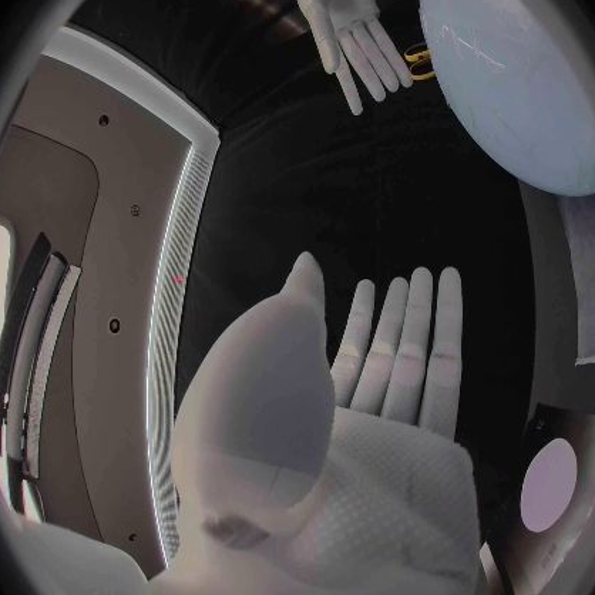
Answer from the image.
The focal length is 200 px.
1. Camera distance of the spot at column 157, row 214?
The camera is 42.9 inches from the spot at column 157, row 214.
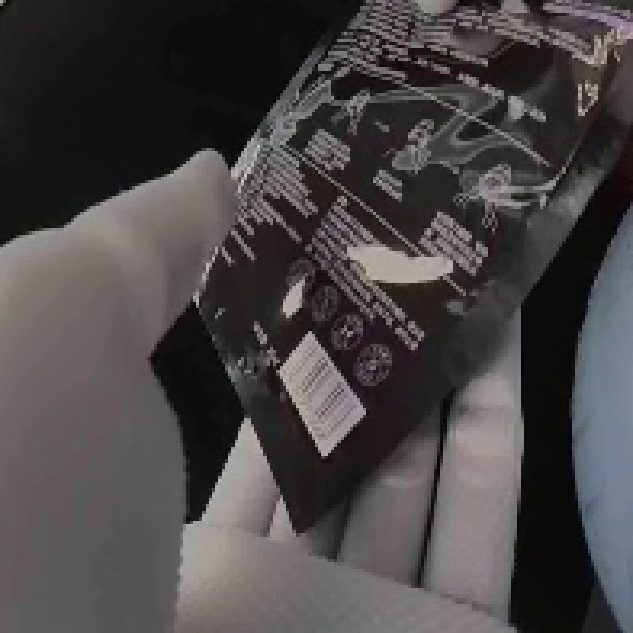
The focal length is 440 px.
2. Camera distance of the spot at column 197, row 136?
The camera is 32.5 inches from the spot at column 197, row 136.
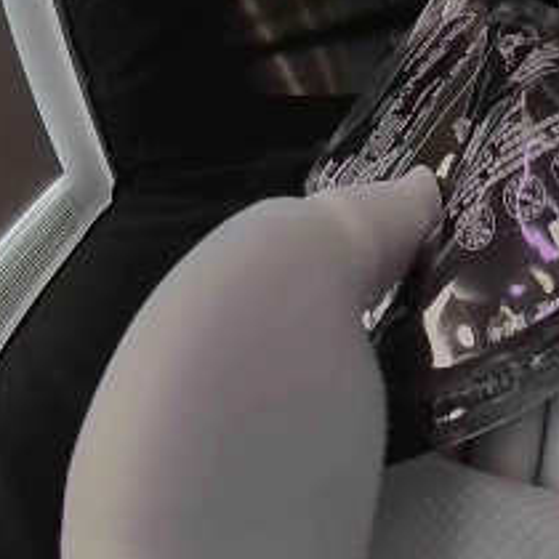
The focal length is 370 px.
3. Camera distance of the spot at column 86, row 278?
The camera is 49.3 inches from the spot at column 86, row 278.
